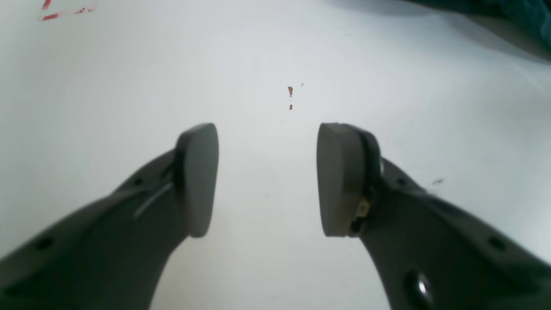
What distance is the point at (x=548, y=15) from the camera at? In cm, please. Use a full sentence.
The depth of the point at (x=548, y=15) is 18.8 centimetres.
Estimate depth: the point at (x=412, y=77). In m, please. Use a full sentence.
The distance from the camera to the point at (x=412, y=77) is 0.205 metres.
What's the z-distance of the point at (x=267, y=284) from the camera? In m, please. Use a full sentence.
The point at (x=267, y=284) appears at a camera distance of 0.161 metres.
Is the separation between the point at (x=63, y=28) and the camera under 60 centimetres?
yes
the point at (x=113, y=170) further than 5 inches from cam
yes
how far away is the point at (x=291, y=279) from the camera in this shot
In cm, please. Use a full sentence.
From the viewpoint of this photo, the point at (x=291, y=279) is 15.9 centimetres away.
